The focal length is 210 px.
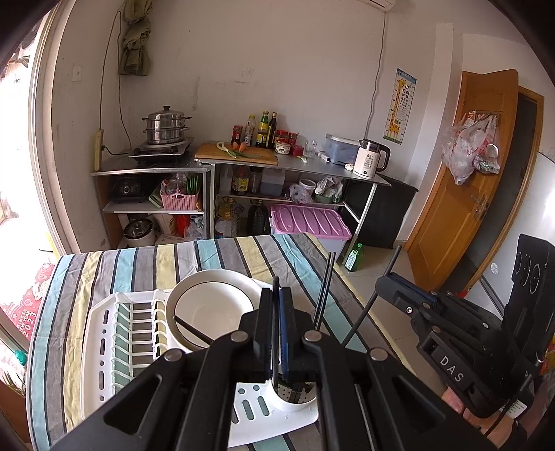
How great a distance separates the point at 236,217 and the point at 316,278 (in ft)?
3.71

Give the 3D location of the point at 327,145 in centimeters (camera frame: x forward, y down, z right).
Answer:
(138.2, -66.0, 37.9)

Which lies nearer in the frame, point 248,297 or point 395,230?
point 248,297

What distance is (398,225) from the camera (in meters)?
1.79

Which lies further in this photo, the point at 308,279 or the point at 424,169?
the point at 424,169

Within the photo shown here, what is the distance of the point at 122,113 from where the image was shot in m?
1.00

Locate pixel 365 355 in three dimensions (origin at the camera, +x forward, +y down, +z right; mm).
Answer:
(67, 45, 35)

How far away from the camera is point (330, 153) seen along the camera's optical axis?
1358 millimetres

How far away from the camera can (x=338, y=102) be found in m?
1.28

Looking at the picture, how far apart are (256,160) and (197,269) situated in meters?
0.77

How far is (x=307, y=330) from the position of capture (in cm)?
8.3

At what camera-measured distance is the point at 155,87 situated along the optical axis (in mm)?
998

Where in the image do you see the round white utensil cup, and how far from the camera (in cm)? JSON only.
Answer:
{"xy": [295, 399], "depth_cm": 22.4}

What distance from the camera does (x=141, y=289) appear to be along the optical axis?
36.0 centimetres

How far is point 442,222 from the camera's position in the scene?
135.6 centimetres

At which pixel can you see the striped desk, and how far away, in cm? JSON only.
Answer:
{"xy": [104, 267], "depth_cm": 37.1}

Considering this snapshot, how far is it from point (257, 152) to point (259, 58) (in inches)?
27.94

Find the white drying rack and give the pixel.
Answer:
[104, 347]

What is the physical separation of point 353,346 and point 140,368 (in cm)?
36.8

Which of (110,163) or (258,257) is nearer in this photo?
(258,257)

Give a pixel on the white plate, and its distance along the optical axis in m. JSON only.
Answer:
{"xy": [212, 305], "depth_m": 0.309}
